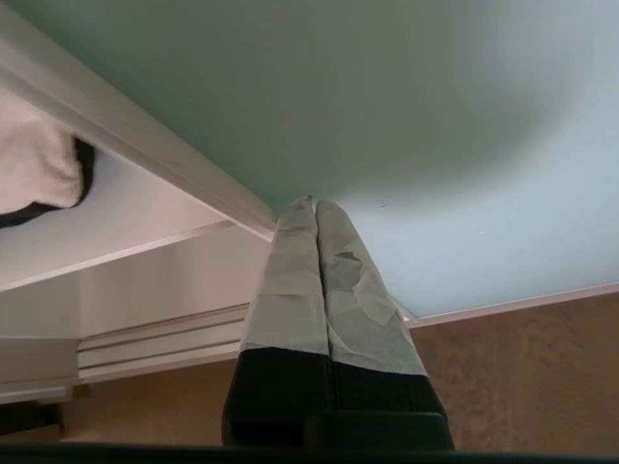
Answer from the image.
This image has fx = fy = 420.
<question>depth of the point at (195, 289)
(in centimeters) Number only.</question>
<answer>92.9</answer>
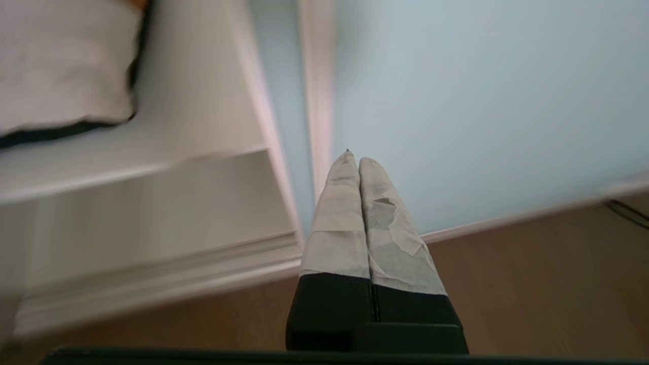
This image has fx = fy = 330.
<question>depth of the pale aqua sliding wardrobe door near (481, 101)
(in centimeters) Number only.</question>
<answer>40.7</answer>
